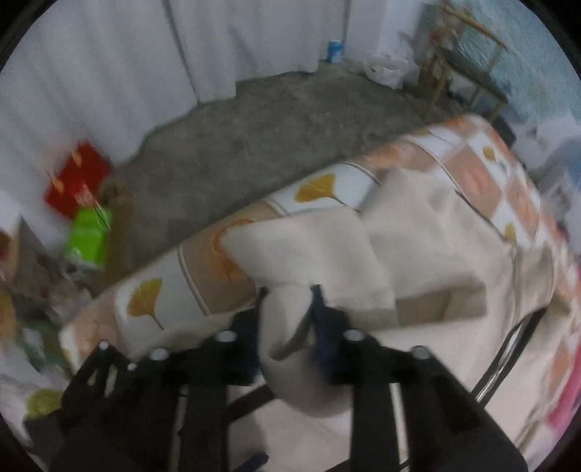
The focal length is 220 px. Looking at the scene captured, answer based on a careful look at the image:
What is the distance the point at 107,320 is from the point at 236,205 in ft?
2.088

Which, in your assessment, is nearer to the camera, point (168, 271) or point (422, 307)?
point (422, 307)

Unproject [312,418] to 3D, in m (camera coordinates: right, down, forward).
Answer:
(0.018, 0.137, 0.131)

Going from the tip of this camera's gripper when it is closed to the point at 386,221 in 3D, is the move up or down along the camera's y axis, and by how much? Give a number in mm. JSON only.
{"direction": "up", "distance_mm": 51}

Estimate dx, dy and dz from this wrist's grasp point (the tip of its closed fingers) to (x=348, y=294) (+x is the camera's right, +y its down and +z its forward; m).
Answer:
(0.036, -0.003, 0.003)

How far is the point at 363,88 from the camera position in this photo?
1.027 m

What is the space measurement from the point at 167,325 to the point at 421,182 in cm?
26.3

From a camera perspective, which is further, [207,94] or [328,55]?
[328,55]

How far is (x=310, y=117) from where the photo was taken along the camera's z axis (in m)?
0.918

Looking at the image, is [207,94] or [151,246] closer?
[151,246]

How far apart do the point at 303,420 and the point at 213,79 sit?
128.3cm

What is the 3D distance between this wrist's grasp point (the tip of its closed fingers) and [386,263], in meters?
0.079

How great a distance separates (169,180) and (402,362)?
0.963 metres

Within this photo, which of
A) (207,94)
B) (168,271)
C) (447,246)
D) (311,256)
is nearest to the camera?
(311,256)

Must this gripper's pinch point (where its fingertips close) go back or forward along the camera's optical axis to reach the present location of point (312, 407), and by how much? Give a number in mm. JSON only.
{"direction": "back", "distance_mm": 50}

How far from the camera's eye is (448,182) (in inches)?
8.19

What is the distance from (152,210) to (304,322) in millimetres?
871

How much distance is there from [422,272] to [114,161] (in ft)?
4.141

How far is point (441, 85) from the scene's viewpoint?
2.417ft

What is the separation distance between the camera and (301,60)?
3.254 ft

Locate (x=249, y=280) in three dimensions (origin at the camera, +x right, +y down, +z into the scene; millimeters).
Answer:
(-31, 32, 175)

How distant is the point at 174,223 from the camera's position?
0.743 meters

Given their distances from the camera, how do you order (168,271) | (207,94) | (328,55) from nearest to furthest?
1. (168,271)
2. (207,94)
3. (328,55)

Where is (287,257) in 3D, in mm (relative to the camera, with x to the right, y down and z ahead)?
(0, 10, 125)

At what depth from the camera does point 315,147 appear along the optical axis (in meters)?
0.851

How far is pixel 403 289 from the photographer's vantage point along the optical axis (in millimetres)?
149

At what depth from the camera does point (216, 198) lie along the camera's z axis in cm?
77.8
